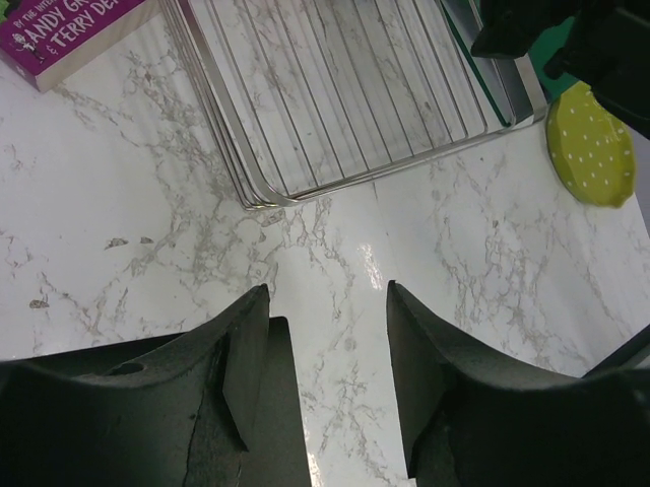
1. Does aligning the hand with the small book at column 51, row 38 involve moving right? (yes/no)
No.
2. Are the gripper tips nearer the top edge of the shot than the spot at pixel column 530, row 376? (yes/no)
Yes.
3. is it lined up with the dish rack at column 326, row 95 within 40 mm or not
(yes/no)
No.
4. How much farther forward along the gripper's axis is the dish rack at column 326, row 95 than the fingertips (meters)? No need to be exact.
0.29 m.
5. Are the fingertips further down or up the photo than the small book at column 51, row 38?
Down.
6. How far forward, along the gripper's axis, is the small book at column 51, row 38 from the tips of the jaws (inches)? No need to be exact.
8 in.
